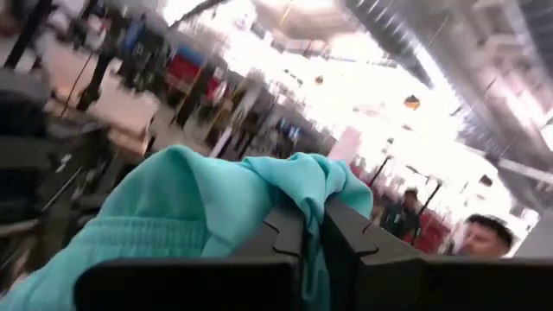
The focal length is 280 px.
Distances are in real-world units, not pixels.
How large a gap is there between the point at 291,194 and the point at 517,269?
5.9 centimetres

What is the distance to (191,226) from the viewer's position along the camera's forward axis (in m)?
0.09

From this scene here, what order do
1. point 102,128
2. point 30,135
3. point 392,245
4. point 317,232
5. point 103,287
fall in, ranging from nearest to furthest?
point 103,287, point 392,245, point 317,232, point 30,135, point 102,128

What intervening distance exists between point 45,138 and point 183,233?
0.26 metres

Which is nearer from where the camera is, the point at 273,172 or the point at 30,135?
the point at 273,172

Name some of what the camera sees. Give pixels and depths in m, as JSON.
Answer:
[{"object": "turquoise garment", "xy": [333, 187], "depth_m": 0.096}]

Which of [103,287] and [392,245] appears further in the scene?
[392,245]

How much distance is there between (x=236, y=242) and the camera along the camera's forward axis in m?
0.09

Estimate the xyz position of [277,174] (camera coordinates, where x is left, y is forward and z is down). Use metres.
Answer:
(0.000, 0.093, 0.007)

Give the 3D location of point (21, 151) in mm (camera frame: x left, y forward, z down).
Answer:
(226, 244, -2)

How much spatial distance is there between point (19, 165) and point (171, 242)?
0.25 metres

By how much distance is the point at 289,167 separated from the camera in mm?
93

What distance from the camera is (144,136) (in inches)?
74.02

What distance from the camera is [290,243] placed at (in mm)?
64

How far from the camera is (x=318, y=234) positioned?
0.08 metres

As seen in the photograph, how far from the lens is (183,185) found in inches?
3.80

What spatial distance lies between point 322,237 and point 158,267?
57 mm

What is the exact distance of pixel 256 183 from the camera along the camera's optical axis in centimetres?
9.6
